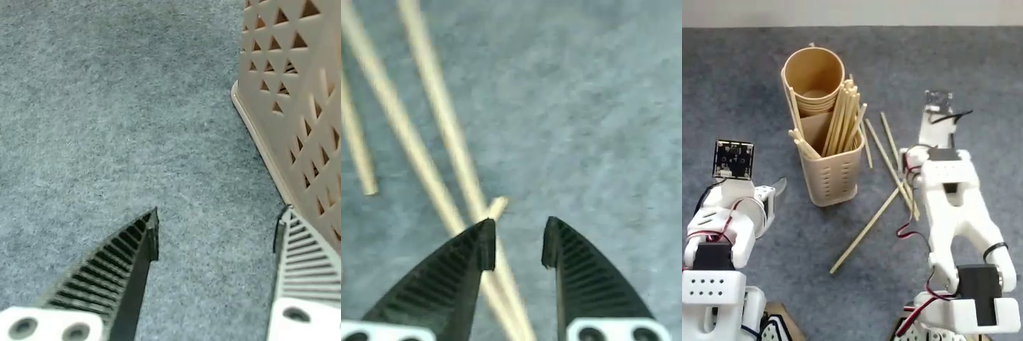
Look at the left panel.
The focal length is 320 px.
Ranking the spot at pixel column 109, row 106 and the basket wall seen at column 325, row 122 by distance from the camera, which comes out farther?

The spot at pixel column 109, row 106.

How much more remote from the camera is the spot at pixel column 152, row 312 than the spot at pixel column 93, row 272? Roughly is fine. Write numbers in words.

Nine centimetres.

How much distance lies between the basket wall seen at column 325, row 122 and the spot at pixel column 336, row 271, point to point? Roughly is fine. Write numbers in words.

Seven centimetres.

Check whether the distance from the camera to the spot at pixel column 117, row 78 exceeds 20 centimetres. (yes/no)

Yes.

